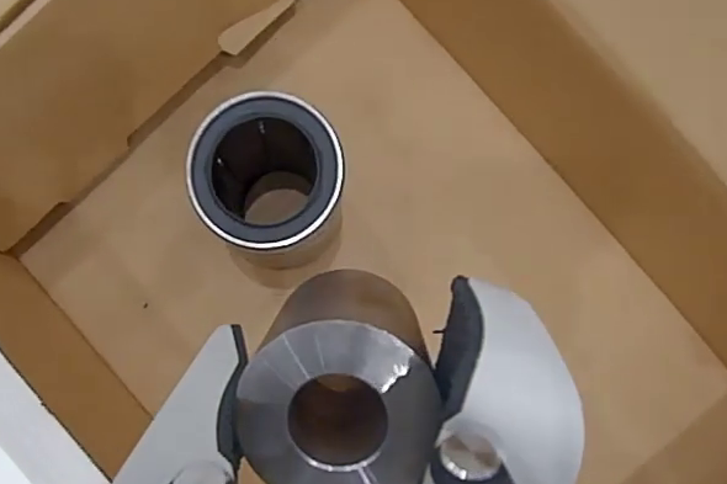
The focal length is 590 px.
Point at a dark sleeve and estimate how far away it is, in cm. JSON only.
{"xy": [266, 171], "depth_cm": 22.8}
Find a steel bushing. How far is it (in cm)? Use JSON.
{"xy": [334, 411], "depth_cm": 11.4}
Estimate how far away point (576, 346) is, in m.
0.245
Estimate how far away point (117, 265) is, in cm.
25.9
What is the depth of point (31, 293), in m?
0.248
